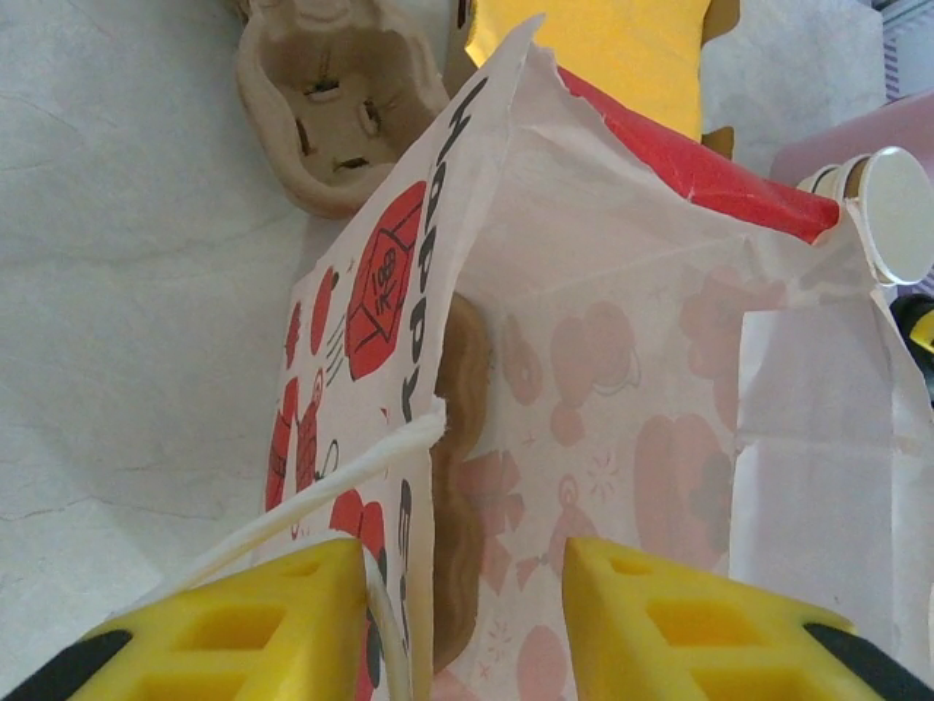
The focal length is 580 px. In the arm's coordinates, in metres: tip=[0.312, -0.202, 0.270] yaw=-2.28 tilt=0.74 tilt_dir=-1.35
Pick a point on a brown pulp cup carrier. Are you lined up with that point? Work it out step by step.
Brown pulp cup carrier: pixel (339, 81)
Spot straight below the gripper: (242, 465)
Gap right in the image ≈ 0.041 m
Gap up in the image ≈ 0.217 m
Image right, in the arm's axes = (cos(yaw), sin(yaw)) = (cos(-2.28), sin(-2.28)) = (-0.651, -0.759)
Image up, in the arm's axes = (-sin(yaw), cos(yaw)) = (0.759, -0.651)
Move = gap right · image right + gap up · image up = 0.041 · (-0.651, -0.759) + 0.217 · (0.759, -0.651) = (0.138, -0.172) m
Target = tip + move = (0.312, -0.202) + (0.138, -0.172) = (0.450, -0.374) m
Distance to move = √(0.138² + (-0.172)²) = 0.221 m
Lined up (within 0.02 m)? 0.221 ≥ 0.02, so no
